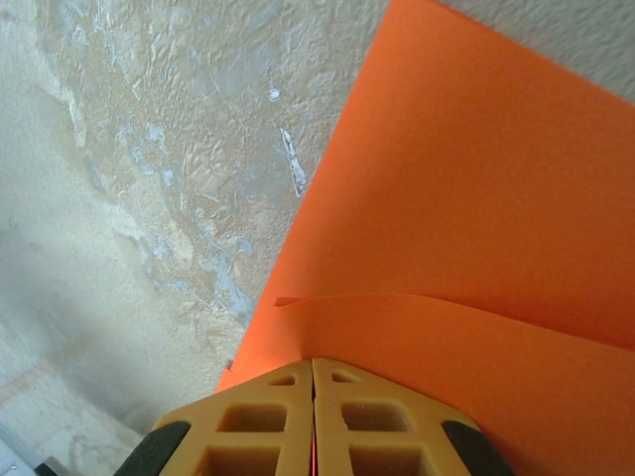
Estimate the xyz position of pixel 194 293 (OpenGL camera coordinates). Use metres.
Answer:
(-0.033, -0.016, -0.107)

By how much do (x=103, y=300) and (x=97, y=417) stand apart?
0.395 ft

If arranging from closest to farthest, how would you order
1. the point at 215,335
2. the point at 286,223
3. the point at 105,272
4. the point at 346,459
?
the point at 346,459 → the point at 286,223 → the point at 215,335 → the point at 105,272

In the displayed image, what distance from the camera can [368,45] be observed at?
5.5cm

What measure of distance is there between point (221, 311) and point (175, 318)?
25 millimetres

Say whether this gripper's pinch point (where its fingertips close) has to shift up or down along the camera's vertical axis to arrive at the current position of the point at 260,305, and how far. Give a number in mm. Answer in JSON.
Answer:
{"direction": "up", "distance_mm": 17}

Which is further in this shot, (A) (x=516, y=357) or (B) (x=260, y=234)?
(B) (x=260, y=234)

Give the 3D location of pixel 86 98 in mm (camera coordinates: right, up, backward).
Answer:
(-57, 34, -97)

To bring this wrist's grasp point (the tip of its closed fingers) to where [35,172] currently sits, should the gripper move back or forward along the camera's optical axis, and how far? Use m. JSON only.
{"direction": "forward", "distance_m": 0.037}

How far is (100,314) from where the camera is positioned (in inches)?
6.01

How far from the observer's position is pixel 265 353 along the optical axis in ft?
0.321

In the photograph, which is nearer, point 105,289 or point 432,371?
point 432,371

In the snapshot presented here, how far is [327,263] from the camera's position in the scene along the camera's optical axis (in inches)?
2.95

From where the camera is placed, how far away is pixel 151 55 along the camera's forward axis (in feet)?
0.257

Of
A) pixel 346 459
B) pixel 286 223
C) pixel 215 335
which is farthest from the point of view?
pixel 215 335

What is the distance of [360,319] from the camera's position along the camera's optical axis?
7.7cm

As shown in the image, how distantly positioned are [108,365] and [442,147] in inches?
6.92

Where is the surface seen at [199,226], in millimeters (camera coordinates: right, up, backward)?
(-28, 2, -94)

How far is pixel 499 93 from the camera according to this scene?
4.9 centimetres

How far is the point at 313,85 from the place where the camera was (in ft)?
0.203

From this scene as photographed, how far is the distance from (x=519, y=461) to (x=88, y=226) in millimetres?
130

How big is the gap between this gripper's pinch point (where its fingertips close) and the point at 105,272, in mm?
85

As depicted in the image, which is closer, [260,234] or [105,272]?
[260,234]

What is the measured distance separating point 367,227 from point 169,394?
0.398 ft

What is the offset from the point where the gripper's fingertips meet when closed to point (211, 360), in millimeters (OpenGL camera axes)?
(-32, -4, -25)

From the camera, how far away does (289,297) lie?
0.085 meters
